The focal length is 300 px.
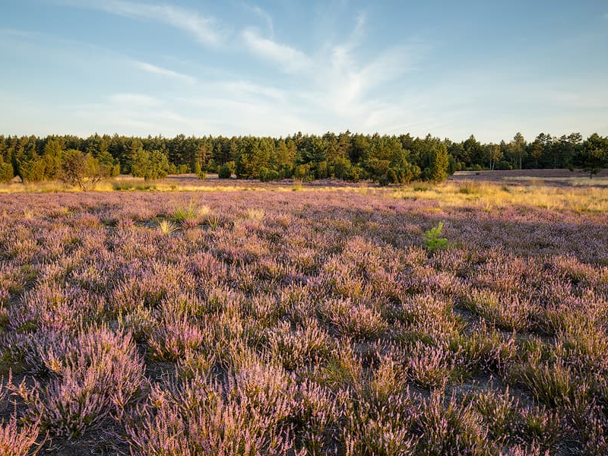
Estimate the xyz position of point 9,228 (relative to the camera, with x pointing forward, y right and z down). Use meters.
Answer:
(7.29, -7.36, 0.01)

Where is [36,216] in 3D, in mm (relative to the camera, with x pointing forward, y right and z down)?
(9179, -8413, -345)

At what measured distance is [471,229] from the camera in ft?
26.9

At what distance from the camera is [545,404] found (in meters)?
2.11

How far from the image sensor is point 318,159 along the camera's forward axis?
228 feet

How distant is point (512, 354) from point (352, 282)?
1.85m

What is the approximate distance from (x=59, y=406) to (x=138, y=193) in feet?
71.1

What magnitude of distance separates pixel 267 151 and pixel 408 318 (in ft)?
224

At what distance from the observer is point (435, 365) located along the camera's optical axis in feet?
7.82

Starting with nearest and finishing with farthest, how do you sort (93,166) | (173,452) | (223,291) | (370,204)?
(173,452)
(223,291)
(370,204)
(93,166)

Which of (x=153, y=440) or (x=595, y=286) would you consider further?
(x=595, y=286)

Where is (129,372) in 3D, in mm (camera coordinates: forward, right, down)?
(2164, -1282, 1063)

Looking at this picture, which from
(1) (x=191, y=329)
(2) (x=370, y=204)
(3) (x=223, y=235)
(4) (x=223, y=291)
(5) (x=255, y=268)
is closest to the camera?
(1) (x=191, y=329)

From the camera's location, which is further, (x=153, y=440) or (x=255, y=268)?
(x=255, y=268)

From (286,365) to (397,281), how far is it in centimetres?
234

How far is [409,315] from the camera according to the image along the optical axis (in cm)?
331

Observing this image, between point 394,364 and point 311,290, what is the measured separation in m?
1.74

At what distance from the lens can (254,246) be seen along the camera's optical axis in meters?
5.93

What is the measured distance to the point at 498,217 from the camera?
10.6m

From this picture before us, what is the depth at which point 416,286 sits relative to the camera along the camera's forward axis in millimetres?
4210

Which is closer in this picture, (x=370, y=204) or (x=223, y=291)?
(x=223, y=291)

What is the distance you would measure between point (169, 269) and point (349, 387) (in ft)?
10.4

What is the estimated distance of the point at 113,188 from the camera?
85.0 feet
